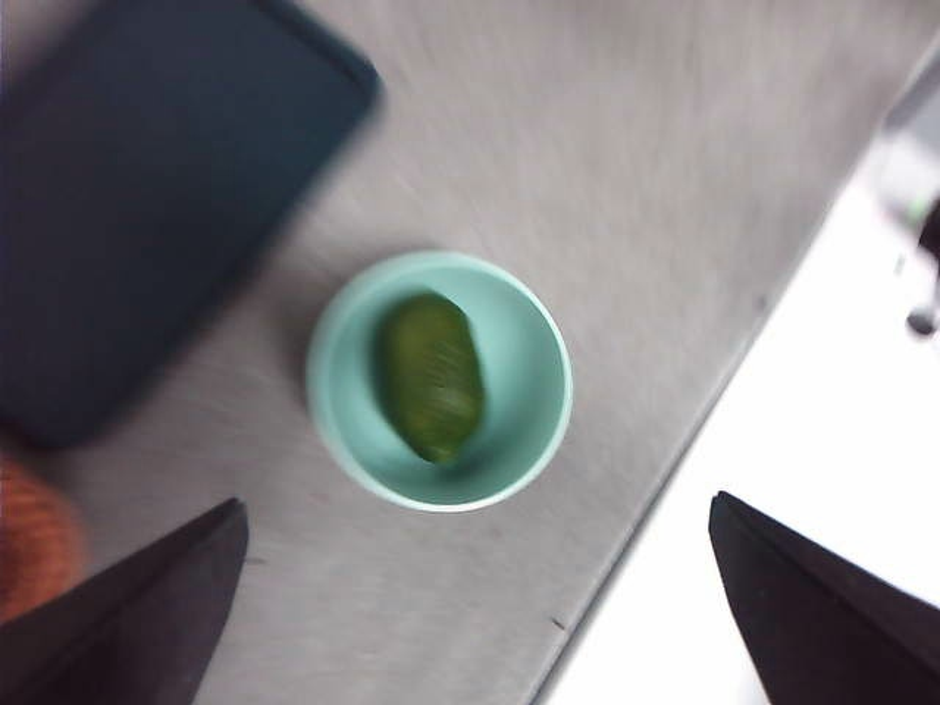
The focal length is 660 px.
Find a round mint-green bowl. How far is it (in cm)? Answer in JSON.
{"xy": [520, 345], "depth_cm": 34.7}
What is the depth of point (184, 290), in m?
0.357
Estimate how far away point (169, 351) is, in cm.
34.9
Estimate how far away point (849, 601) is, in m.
0.083
